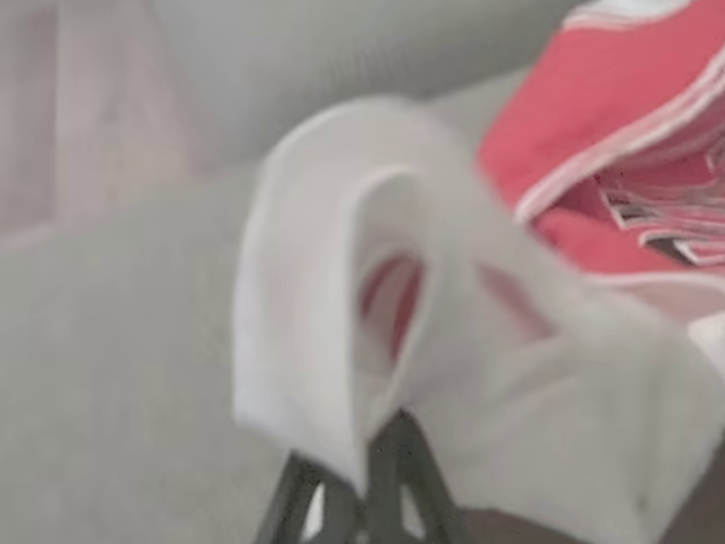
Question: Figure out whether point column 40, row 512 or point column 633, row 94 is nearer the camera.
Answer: Point column 40, row 512

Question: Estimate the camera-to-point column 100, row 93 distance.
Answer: Approx. 161.3 centimeters

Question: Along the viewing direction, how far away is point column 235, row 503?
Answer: Approx. 20.8 centimeters

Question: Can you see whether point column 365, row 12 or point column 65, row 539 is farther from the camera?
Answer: Point column 365, row 12

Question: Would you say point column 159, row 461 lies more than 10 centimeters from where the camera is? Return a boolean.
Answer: True

